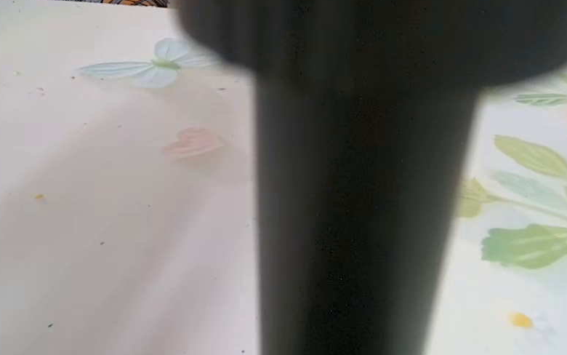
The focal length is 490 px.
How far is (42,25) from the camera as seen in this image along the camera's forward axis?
507 millimetres

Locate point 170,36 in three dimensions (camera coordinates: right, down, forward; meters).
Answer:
(-0.108, -0.128, 0.480)

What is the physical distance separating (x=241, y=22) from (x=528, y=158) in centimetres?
27.7

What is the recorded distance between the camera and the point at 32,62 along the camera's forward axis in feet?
1.378

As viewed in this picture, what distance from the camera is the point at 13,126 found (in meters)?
0.322

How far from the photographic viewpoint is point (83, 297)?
19.7cm

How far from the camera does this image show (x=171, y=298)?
0.638 ft

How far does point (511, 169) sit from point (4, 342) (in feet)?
0.822

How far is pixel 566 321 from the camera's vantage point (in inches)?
7.02

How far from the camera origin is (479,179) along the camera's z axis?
261 millimetres

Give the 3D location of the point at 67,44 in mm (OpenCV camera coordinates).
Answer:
(-194, -113, 457)

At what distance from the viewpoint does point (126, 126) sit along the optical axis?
1.053 ft

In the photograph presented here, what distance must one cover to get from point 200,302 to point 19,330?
2.53 inches

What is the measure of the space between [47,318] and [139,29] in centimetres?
36.5

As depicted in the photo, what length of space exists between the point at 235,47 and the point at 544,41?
2.7 centimetres

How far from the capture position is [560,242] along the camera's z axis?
21.5 cm

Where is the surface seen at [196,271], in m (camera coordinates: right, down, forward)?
(-0.036, 0.036, 0.207)
